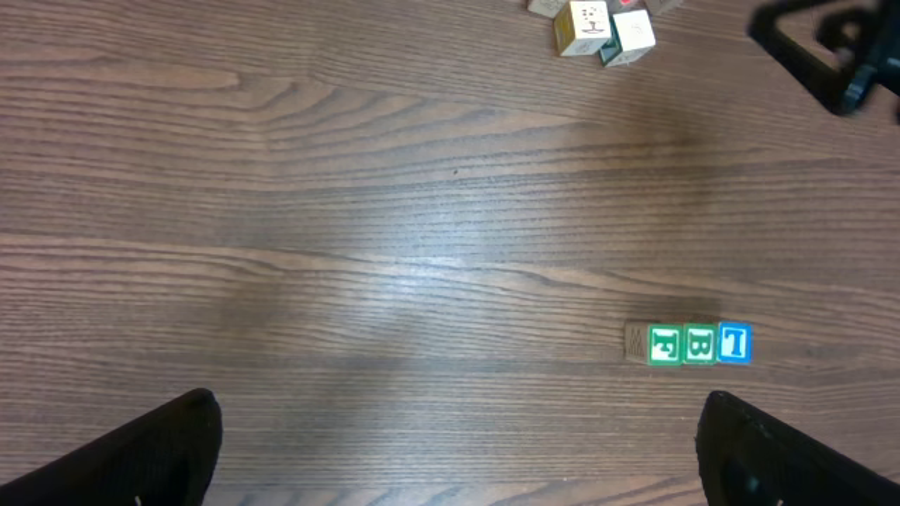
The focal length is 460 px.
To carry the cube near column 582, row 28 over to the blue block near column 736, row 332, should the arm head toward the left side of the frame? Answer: no
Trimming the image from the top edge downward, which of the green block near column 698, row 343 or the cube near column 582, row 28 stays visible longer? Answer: the green block
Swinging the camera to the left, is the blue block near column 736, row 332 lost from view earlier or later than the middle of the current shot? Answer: earlier
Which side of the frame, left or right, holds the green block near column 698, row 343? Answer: right
